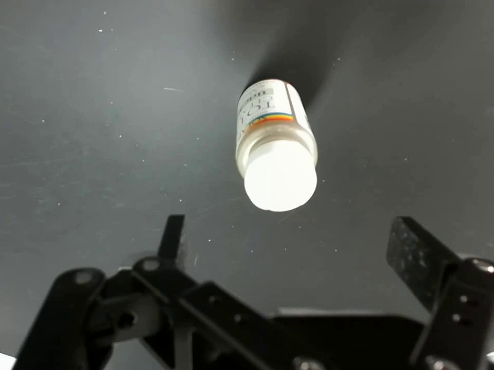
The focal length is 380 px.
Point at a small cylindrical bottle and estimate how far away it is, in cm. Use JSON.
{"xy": [276, 142], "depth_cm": 21.2}
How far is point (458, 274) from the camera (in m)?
0.110
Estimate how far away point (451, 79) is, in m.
0.283
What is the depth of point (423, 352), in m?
0.073
